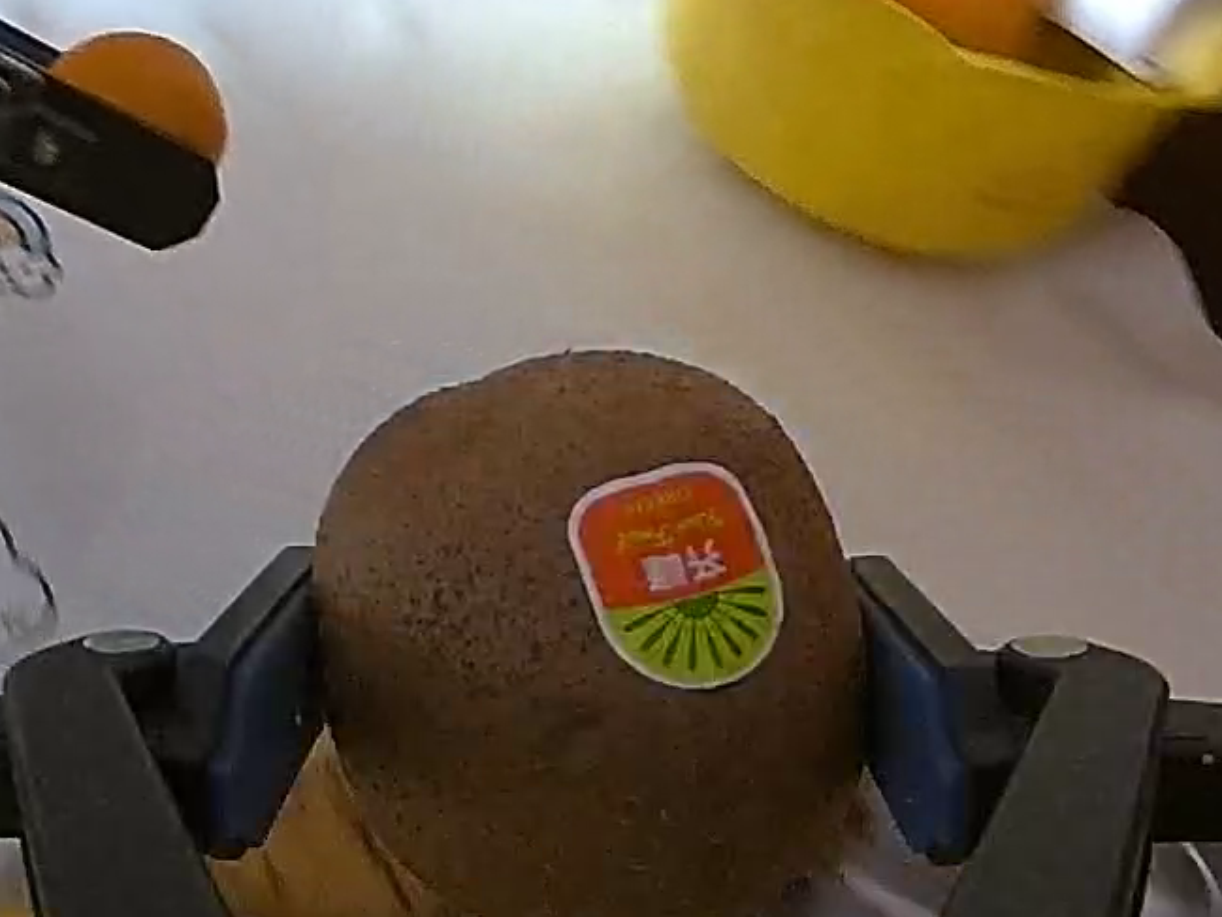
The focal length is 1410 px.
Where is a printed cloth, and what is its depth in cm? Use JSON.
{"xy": [383, 270], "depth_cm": 37.8}
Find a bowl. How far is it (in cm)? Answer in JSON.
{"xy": [912, 119], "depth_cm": 39.7}
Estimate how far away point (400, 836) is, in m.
0.12
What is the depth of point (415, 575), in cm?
11.5
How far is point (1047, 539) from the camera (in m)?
0.37
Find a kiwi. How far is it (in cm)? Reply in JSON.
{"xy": [592, 684], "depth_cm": 10.8}
